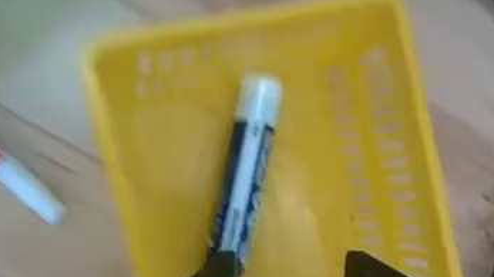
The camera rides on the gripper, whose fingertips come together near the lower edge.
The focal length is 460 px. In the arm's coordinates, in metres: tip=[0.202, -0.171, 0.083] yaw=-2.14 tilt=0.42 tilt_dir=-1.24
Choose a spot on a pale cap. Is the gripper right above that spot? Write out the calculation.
Pale cap: at (259, 98)
Where the gripper would land: (219, 226)
Gap right in the image ≈ 0.016 m
Gap up in the image ≈ 0.052 m
Image right, in the arm's axes = (cos(yaw), sin(yaw)) = (cos(-2.14), sin(-2.14)) = (-0.539, -0.842)
Image up, in the arm's axes = (-sin(yaw), cos(yaw)) = (0.842, -0.539)
Move = gap right · image right + gap up · image up = 0.016 · (-0.539, -0.842) + 0.052 · (0.842, -0.539) = (0.035, -0.042) m
New position = tip + move = (0.202, -0.171) + (0.035, -0.042) = (0.237, -0.213) m
Length of the move = √(0.035² + (-0.042)²) = 0.055 m
Lined up (within 0.02 m)? 0.055 ≥ 0.02, so no
